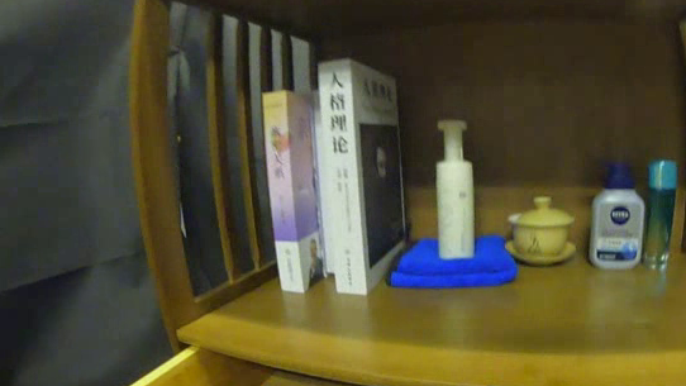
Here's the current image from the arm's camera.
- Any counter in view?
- yes
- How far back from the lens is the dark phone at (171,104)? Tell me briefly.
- I don't see a dark phone.
